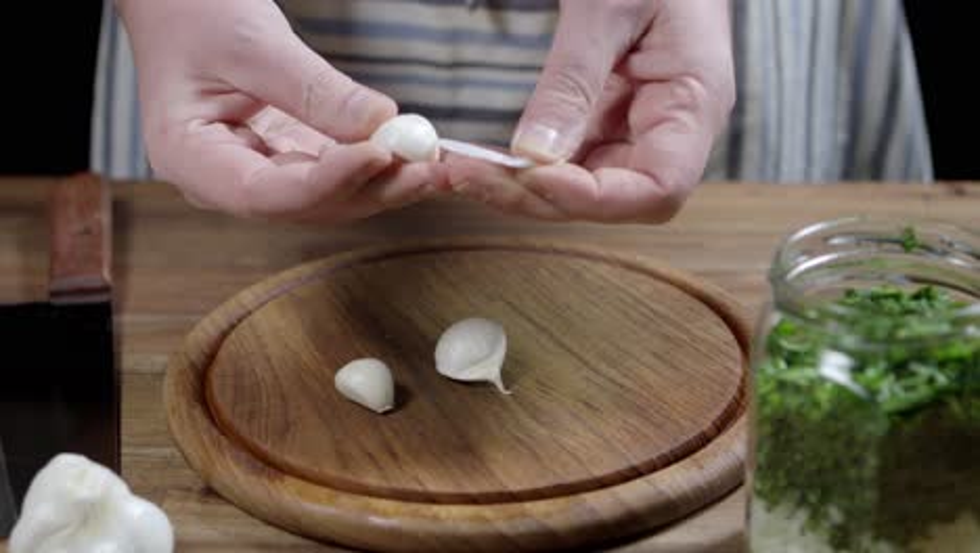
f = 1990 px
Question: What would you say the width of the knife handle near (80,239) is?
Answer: Around 2.1 centimeters.

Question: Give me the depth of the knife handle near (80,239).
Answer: Around 72.6 centimeters.

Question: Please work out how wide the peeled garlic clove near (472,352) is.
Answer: Around 2.0 centimeters.

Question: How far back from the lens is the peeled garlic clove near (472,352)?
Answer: Around 65.3 centimeters.

